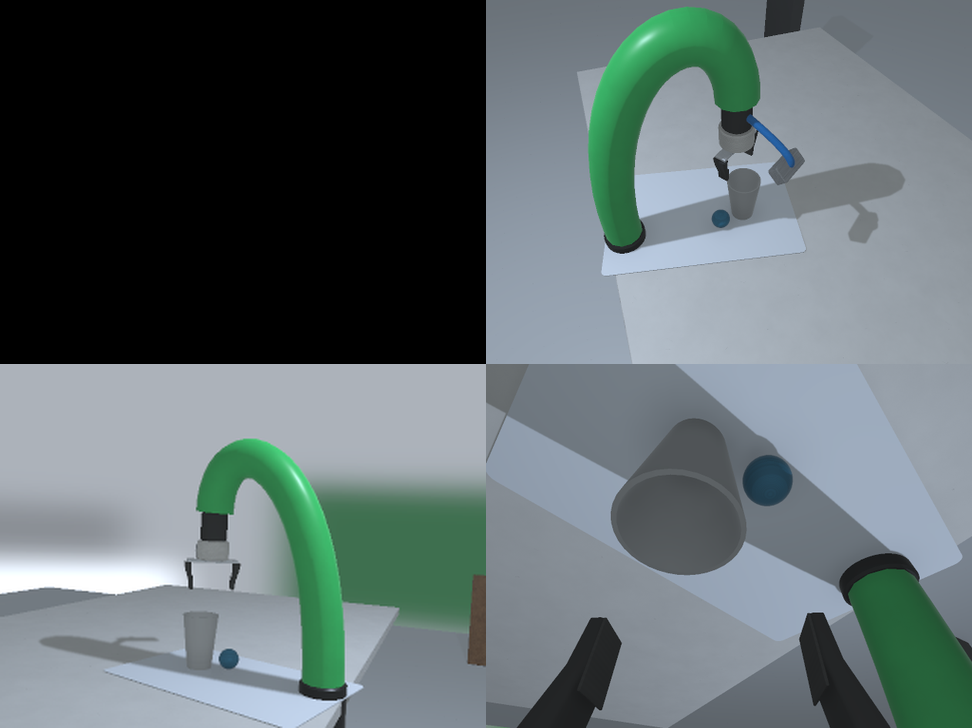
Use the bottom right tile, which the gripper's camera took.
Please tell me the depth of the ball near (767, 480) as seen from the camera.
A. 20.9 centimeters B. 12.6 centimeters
A. 20.9 centimeters

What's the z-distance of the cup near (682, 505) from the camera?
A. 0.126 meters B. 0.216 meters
B. 0.216 meters

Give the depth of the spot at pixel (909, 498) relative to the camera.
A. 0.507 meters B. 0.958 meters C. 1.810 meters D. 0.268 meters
D. 0.268 meters

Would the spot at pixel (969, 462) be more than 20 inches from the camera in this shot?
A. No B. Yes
A. No

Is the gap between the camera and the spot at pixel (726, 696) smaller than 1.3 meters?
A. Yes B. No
B. No

